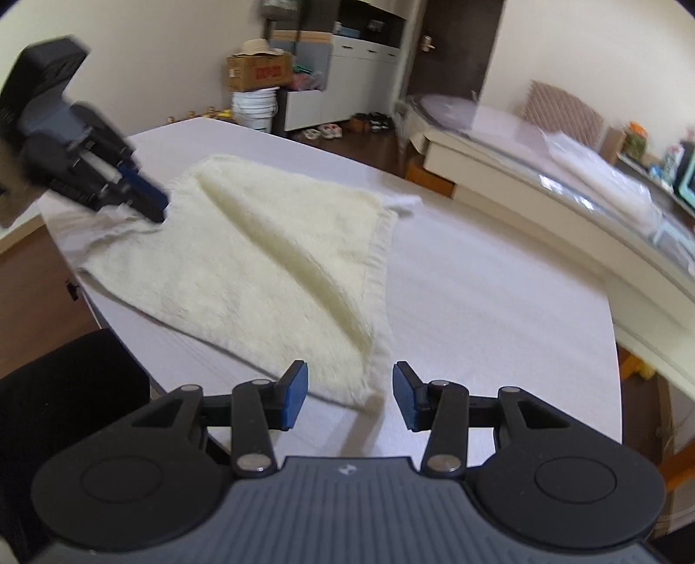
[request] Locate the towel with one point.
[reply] <269, 269>
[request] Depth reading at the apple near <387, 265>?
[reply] This photo doesn't show any apple.
